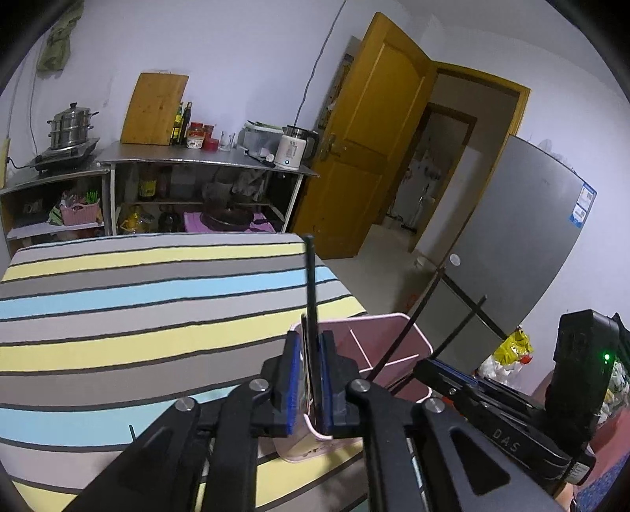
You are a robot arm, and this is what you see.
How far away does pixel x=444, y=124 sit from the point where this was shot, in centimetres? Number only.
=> 248.1
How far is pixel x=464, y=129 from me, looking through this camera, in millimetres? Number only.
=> 2229
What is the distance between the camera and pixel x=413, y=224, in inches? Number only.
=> 146.4
